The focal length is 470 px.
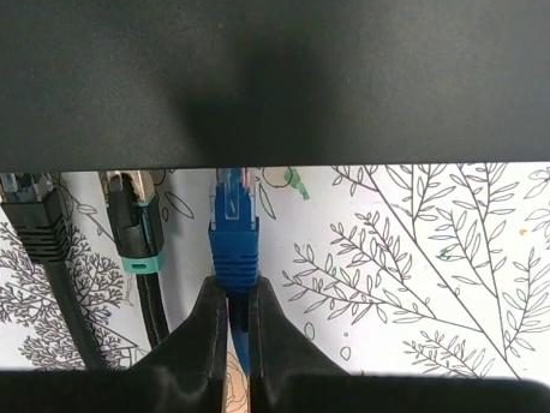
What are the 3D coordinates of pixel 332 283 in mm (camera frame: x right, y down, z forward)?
(18, 24, 149)

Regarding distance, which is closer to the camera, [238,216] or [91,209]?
[238,216]

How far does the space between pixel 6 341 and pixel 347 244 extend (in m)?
0.13

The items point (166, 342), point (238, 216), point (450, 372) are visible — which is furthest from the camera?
point (450, 372)

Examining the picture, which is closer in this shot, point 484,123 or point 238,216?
point 484,123

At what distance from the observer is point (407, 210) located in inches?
5.37

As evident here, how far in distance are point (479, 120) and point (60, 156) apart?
91mm

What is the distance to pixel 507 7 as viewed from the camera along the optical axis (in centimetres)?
9.0

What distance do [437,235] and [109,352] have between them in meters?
0.12

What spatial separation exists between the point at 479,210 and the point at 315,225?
0.05m

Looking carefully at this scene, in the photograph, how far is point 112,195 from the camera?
121 mm

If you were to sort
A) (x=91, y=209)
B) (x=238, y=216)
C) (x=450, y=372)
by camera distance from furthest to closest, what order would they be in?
(x=450, y=372)
(x=91, y=209)
(x=238, y=216)

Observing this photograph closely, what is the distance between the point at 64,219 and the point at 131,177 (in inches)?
1.51

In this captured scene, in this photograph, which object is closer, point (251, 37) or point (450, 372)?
point (251, 37)

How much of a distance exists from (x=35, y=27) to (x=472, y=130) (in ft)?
0.30

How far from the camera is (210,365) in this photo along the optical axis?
0.08 m

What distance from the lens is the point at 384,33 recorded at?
9.3 cm

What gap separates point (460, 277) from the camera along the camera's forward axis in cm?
14.5

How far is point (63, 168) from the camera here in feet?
0.35

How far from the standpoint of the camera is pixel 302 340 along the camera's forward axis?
94mm

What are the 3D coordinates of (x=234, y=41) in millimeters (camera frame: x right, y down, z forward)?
(-8, -33, 94)

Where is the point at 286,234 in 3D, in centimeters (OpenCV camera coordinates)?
(0.3, 0.9, 14.2)

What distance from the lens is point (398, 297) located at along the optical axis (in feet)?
0.49
